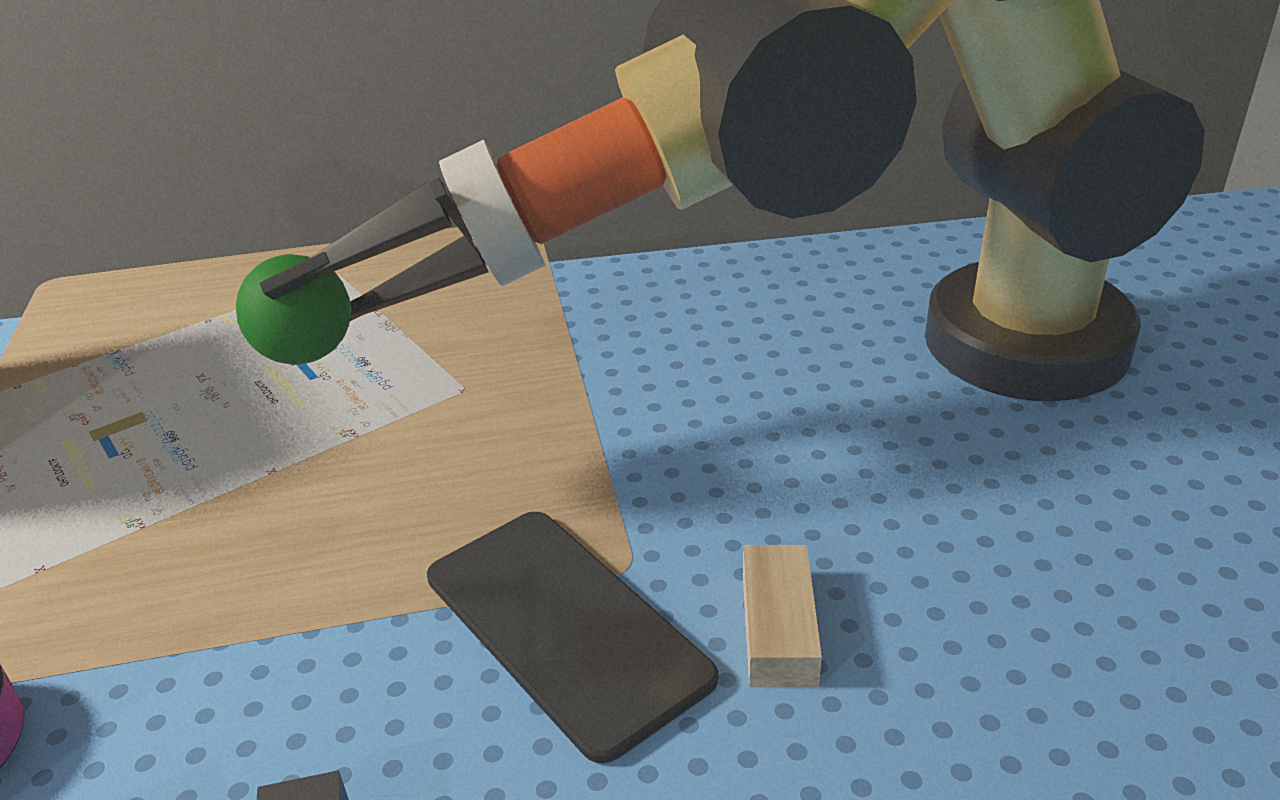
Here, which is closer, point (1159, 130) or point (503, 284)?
point (503, 284)

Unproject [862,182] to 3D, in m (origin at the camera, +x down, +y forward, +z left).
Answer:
(-0.109, 0.538, -0.111)

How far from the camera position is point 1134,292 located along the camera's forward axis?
31.37 inches

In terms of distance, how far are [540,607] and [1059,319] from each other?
1.242 ft

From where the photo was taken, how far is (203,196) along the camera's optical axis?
3.816 feet

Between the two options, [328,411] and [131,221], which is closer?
[328,411]

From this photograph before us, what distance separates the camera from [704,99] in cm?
51.0

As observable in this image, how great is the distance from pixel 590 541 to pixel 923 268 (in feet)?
1.27

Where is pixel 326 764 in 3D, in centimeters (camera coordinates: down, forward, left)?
(16.6, 49.1, 14.3)

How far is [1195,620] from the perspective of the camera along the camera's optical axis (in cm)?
54.0

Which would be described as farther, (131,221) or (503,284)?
(131,221)

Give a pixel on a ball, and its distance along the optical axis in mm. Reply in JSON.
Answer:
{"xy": [293, 314], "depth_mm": 529}

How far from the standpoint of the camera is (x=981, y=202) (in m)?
1.31

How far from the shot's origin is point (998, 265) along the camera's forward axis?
0.69 m

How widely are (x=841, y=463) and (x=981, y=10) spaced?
0.26 meters

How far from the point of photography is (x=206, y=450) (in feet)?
2.25

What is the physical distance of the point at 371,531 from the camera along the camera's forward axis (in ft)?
2.02

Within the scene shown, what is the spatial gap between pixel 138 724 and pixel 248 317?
20.2 centimetres
